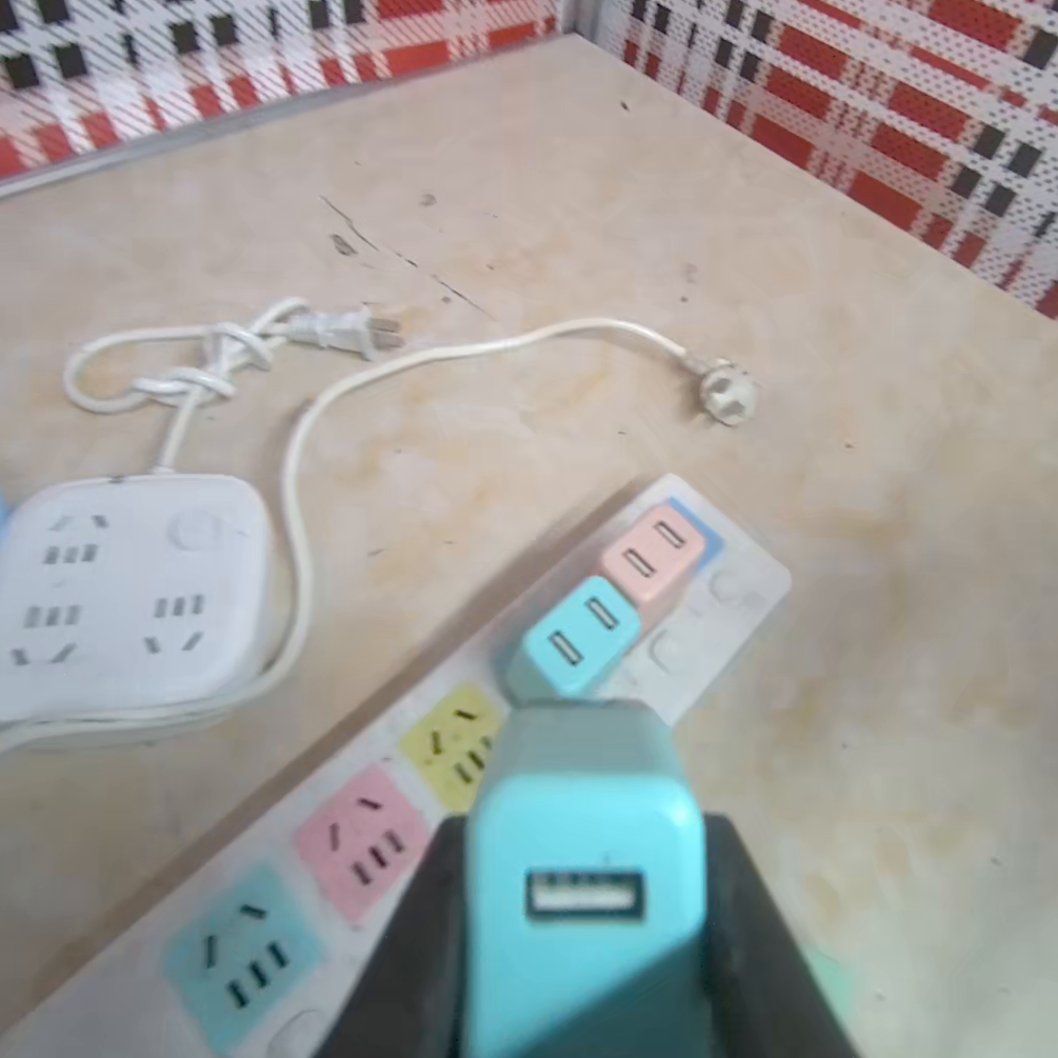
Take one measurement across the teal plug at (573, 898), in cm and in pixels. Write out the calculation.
True span ≈ 2.5 cm
Opposite edges: (466, 898), (706, 898)
Span in the image = 706 - 466 = 240 px
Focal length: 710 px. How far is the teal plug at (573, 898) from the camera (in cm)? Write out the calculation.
Distance = focal length · true span / span in the image = 710 · 2.5 / 240 = 7.4 cm
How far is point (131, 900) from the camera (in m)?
0.24
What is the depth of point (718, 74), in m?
0.71
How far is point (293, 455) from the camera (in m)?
0.32
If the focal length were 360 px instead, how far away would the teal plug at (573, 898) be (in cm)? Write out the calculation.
Distance = focal length · true span / span in the image = 360 · 2.5 / 240 = 3.8 cm
